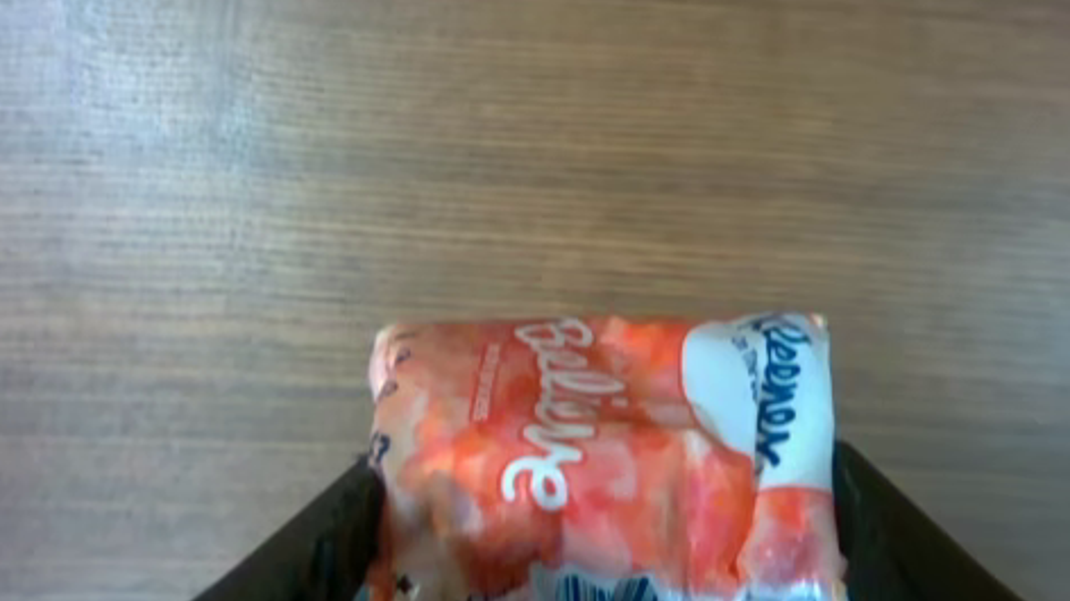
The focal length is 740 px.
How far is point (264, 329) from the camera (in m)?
0.184
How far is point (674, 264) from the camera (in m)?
0.189
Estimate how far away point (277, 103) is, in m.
0.183
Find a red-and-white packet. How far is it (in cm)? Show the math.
Pixel: (601, 447)
Endpoints: (384, 472), (830, 472)
Size in pixels = 830 − 384 = 446 px
Real size ≈ 4.8 cm
Depth = focal length × real size / size in pixels = 740 × 4.8 / 446 = 8.0 cm
